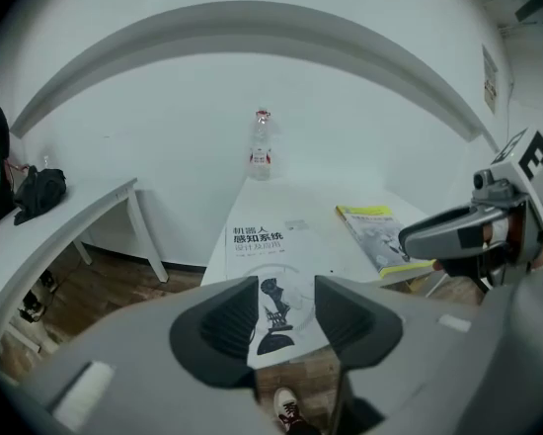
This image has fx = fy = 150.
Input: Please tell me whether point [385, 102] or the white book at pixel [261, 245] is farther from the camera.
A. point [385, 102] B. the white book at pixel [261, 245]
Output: A
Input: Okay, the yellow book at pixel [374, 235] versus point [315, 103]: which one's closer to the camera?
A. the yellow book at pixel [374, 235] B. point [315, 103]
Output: A
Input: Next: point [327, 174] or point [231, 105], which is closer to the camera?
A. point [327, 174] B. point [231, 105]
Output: B
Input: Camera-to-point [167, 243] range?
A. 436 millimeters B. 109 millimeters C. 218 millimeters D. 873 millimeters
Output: D
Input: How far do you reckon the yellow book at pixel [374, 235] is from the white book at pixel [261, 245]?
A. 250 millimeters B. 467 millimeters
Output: A
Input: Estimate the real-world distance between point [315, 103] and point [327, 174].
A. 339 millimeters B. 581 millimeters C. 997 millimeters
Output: A
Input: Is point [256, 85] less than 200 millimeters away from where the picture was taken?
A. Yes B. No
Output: B
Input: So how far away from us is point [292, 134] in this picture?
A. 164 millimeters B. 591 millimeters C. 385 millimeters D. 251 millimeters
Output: B
